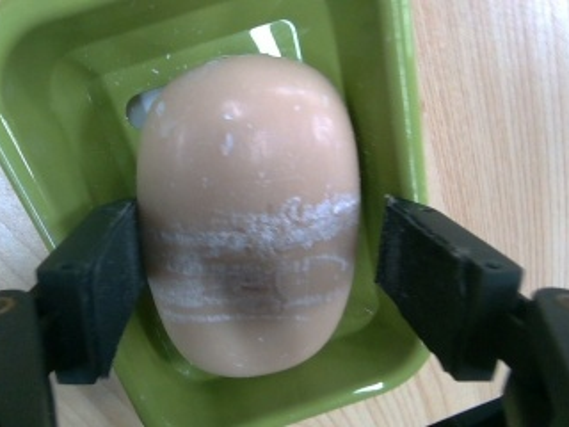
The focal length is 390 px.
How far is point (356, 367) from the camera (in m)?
0.118
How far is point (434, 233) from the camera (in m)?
0.076
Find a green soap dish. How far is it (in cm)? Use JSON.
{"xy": [72, 56], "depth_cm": 9.6}
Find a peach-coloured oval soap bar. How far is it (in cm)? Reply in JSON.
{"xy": [249, 184], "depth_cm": 7.6}
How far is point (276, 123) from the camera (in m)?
0.074
